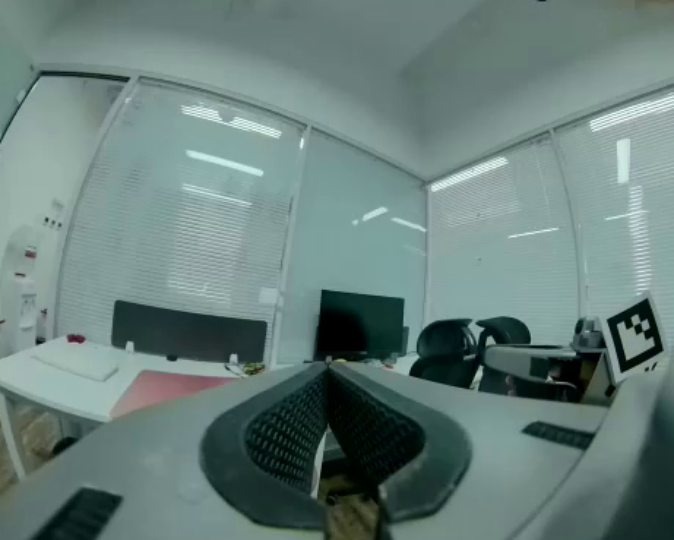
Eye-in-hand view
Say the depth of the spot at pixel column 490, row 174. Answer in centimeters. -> 145 cm
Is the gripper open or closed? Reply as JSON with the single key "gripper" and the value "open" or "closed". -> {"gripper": "closed"}
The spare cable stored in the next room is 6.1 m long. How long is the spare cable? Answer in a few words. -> 6.1 m
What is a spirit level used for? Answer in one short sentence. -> It is used to check whether a surface is perfectly horizontal or vertical.
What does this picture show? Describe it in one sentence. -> A gripper with dark textured fingers is seen in an office with white desks, a black monitor, black chairs and glass walls with blinds.
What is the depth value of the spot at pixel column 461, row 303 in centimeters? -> 158 cm
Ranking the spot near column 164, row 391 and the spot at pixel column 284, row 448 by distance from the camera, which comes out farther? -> the spot near column 164, row 391
